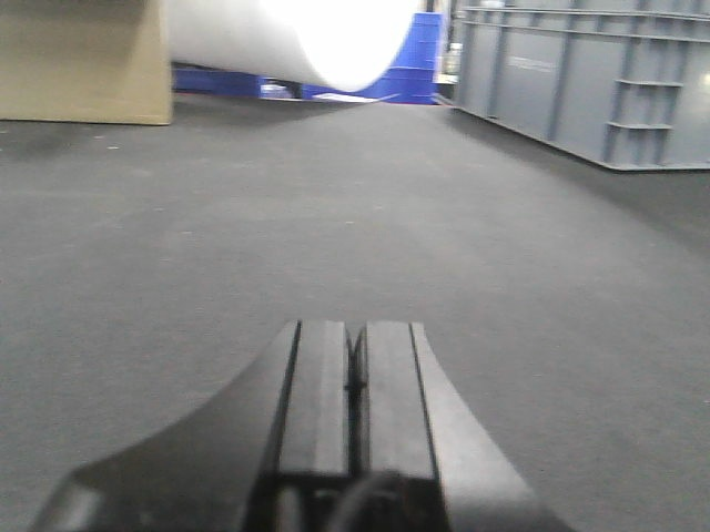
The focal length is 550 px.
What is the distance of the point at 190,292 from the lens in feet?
1.398

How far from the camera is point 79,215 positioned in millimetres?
555

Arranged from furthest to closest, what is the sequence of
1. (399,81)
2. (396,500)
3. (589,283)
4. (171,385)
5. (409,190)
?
(399,81), (409,190), (589,283), (171,385), (396,500)

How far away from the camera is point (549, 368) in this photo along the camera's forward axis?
0.366 m

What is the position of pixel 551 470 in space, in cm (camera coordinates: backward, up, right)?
(-28.3, -11.8, 10.7)

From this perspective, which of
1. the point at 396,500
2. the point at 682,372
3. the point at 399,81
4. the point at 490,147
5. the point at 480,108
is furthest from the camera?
the point at 399,81

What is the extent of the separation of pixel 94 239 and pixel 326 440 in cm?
48.6

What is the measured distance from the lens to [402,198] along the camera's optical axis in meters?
0.674

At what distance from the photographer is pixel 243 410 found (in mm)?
82

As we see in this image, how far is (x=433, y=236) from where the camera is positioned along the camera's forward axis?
56.6 centimetres

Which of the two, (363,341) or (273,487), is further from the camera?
(363,341)

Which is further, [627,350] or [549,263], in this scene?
[549,263]

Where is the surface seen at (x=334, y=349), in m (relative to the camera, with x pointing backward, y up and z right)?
(-0.102, -0.020, -0.002)

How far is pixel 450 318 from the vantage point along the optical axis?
416 mm

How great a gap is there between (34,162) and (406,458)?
0.771 meters

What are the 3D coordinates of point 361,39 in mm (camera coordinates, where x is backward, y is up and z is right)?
(-1161, 428, 38)

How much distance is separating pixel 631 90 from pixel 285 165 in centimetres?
50.9

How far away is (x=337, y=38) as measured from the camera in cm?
109.1

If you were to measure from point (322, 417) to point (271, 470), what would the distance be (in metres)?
0.014

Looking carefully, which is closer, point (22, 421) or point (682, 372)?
point (22, 421)

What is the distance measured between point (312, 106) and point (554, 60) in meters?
0.501

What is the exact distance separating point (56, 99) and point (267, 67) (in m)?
0.395

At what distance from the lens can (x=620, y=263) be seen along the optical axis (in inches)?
21.14
